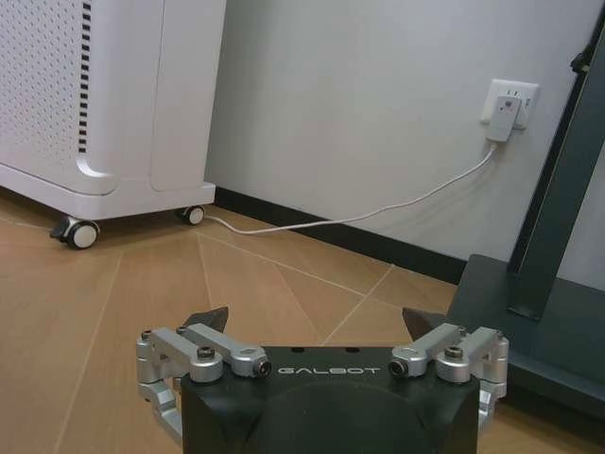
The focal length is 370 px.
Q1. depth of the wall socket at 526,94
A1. roughly 697mm

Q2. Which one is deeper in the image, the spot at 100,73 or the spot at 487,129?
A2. the spot at 487,129

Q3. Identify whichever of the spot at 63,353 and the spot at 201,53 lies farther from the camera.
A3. the spot at 201,53

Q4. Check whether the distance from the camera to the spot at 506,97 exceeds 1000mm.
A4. no

